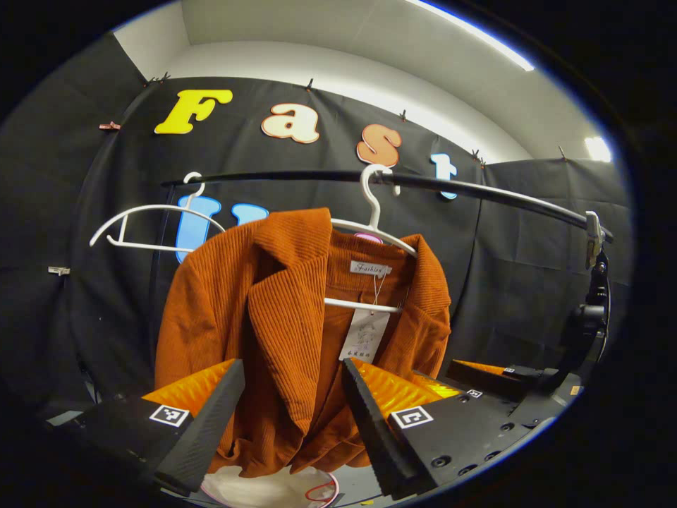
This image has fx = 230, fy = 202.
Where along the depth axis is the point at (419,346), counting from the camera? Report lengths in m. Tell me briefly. Approximately 0.243 m.
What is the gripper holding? The gripper's jaws are open and don't appear to be holding anything.
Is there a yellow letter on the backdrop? Yes, a yellow letter F is on the backdrop.
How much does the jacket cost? Can't tell from the photo.
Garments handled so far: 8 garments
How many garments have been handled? 8 garments
